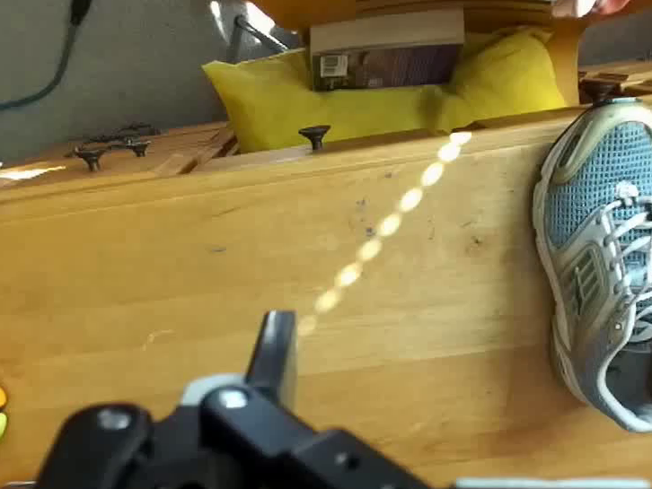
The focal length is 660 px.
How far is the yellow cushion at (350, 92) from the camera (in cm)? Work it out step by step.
Physical size ≈ 40.1 cm
Endpoints: (225, 106), (553, 71)
Size in pixels = sqrt((553 - 225)^2 + (106 - 71)^2) = 330 px
Depth = focal length * physical size / size in pixels = 660 * 40.1 / 330 = 80.2 cm
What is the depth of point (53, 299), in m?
0.569
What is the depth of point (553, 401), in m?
0.610
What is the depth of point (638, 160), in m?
0.488
